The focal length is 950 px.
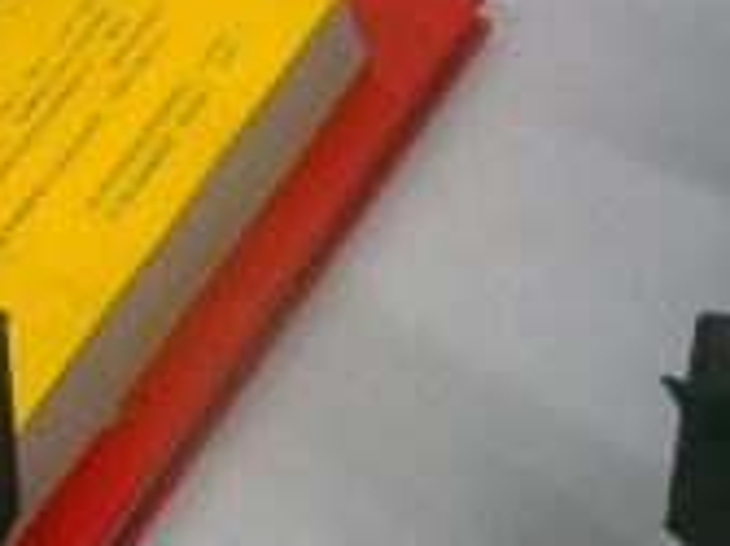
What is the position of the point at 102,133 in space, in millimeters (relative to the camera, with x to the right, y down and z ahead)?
(-47, -25, 168)

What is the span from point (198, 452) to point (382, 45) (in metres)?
0.085

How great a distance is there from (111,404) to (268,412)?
0.089 ft

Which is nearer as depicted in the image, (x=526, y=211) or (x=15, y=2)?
(x=526, y=211)

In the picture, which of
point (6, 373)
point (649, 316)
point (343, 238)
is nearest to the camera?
point (6, 373)

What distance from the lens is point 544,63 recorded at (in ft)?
0.611

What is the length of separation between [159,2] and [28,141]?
37mm

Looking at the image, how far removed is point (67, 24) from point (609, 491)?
0.132 meters

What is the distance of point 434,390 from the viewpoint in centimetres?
15.8

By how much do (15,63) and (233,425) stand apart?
0.086 meters

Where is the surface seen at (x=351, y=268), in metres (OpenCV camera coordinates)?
(-0.003, -0.001, 0.174)

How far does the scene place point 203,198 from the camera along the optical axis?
0.158 meters

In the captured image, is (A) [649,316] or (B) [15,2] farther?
(B) [15,2]

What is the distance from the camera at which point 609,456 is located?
0.146 meters

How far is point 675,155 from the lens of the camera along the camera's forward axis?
0.552 ft

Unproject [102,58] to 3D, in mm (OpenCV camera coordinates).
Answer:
(-50, -41, 178)

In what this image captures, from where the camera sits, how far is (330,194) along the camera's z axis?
171 mm

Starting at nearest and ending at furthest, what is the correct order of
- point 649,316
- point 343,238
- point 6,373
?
point 6,373
point 649,316
point 343,238

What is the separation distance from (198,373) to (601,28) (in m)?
0.100

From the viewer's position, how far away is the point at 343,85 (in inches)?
7.01

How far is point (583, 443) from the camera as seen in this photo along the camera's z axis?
14.8 cm

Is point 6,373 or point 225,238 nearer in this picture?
point 6,373

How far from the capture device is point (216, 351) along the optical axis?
16.1 cm
